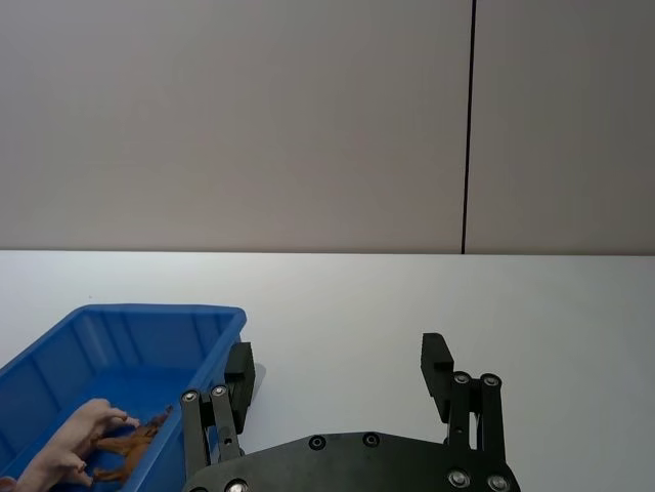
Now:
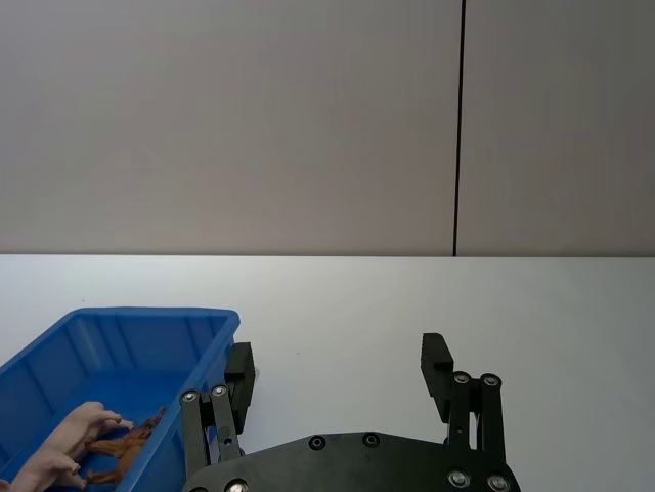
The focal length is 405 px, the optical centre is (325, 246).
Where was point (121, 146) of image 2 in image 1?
[127, 142]
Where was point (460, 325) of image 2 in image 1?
[468, 324]
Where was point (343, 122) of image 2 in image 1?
[350, 118]
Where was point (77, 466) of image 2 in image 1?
[83, 464]
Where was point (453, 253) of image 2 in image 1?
[462, 250]
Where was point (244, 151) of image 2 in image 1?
[250, 147]
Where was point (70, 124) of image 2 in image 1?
[76, 120]
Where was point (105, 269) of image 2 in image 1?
[112, 265]
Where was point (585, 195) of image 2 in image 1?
[597, 192]
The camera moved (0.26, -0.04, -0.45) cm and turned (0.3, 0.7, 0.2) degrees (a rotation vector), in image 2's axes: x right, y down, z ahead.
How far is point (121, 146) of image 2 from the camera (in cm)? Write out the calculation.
In image 1: (127, 142)
Lens distortion: small
Corrected for the turn = (127, 142) rotated by (-0.3, -0.7, -0.2) degrees = (121, 144)
Parallax in y = 144 − 146 = -2 px, too small to triangulate
Depth ≈ 60.0 cm
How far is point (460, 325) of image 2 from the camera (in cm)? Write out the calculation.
In image 1: (468, 324)
Lens distortion: small
Corrected for the turn = (468, 324) rotated by (-0.3, -0.7, -0.2) degrees = (463, 325)
Parallax in x = 463 − 460 = 3 px, too small to triangulate
Depth ≈ 43.3 cm
